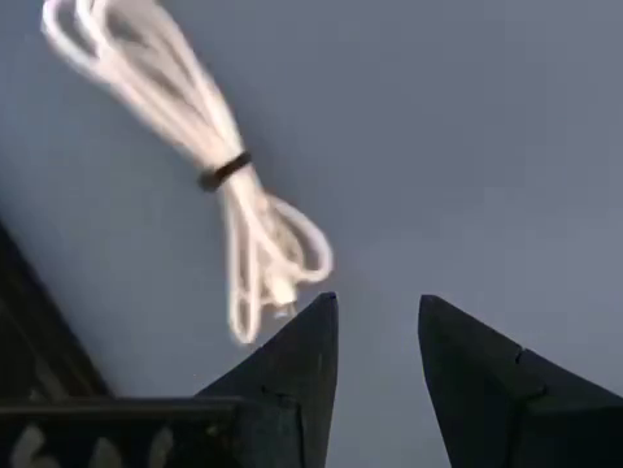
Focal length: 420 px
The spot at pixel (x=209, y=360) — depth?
Roughly 252 mm.

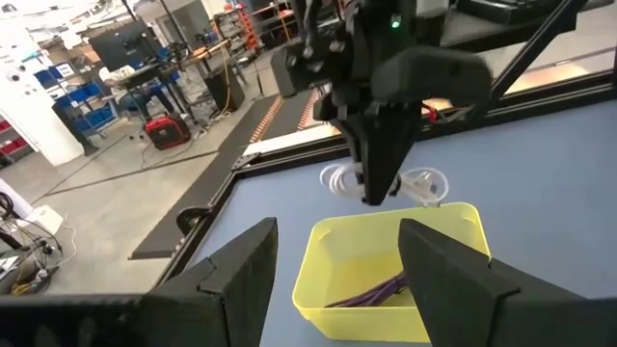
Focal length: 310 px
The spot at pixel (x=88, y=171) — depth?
Roughly 4456 mm.

